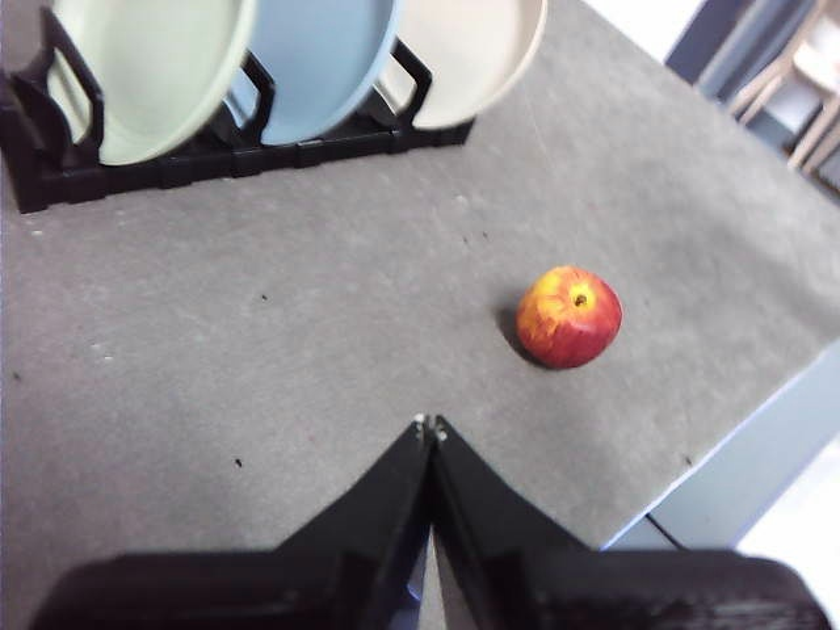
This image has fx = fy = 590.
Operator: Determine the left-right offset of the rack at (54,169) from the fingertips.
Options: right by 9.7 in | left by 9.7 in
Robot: left by 9.7 in
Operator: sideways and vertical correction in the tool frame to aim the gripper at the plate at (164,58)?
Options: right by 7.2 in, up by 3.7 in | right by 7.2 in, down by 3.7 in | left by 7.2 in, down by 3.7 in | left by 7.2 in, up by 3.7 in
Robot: left by 7.2 in, up by 3.7 in
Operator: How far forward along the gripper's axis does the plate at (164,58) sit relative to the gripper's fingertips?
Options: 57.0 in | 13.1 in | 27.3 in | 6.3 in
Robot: 13.1 in
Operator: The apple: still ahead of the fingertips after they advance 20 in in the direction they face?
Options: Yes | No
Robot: No
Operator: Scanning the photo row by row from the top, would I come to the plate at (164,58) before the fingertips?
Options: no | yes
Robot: yes
